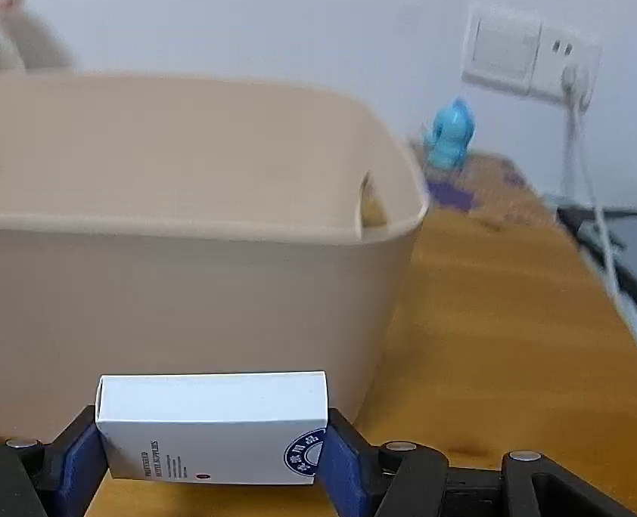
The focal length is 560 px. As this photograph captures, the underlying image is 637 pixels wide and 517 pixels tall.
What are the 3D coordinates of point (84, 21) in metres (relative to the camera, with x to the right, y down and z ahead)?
(-0.260, -0.282, 0.577)

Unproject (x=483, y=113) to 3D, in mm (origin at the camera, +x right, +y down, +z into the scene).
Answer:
(200, -171, 640)

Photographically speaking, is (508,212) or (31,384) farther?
(508,212)

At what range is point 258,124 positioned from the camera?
332mm

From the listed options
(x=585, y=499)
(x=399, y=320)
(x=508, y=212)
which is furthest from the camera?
(x=508, y=212)

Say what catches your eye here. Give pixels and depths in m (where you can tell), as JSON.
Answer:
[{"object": "cable", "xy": [573, 78]}, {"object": "small white box", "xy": [212, 425], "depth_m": 0.117}, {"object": "blue figurine", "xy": [448, 137], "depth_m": 0.573}]

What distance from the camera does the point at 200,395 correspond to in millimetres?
122

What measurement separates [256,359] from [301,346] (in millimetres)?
15

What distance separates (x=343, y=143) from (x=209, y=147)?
0.082 meters

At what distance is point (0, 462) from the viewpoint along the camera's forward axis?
0.260 feet

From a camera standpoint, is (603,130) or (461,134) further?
(603,130)

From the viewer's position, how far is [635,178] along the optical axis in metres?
0.674

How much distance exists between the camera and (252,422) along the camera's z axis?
118mm

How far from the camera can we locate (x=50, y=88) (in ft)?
1.015

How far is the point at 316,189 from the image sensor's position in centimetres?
34.1

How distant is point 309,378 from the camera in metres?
0.128

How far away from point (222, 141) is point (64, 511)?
27.5 cm

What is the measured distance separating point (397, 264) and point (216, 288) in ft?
0.180
